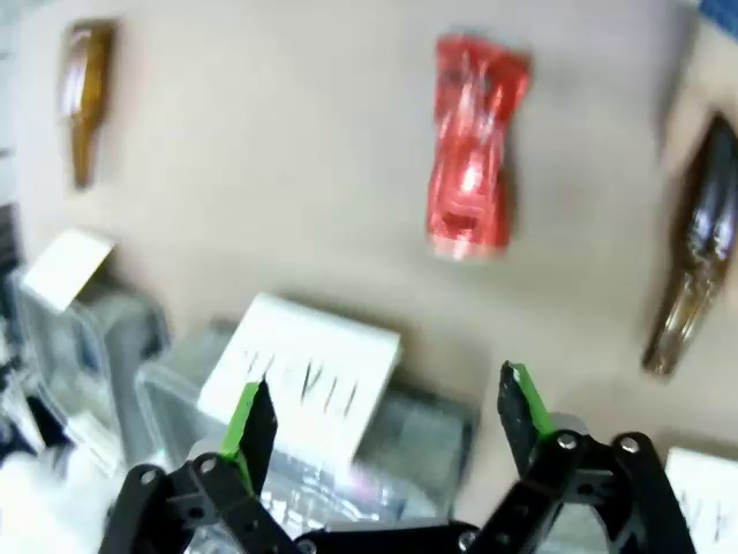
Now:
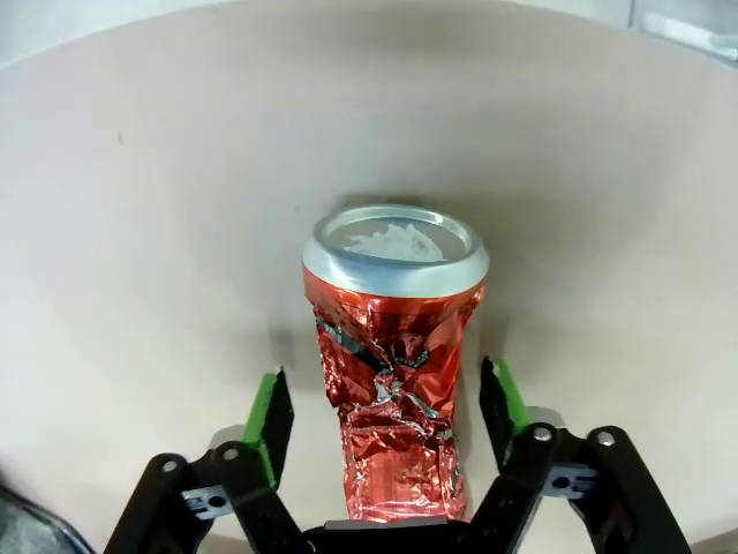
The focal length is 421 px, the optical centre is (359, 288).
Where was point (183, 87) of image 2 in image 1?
out of view
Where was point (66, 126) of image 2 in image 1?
out of view
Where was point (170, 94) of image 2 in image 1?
out of view
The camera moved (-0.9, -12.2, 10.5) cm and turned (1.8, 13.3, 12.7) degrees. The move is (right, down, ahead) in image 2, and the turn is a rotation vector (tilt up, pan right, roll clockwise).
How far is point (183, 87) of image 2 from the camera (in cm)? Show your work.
Same point in image 1: out of view, so can't triangulate
Depth: about 11.4 cm
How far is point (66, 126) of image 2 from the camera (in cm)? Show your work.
Same point in image 1: out of view, so can't triangulate
Depth: about 12.7 cm
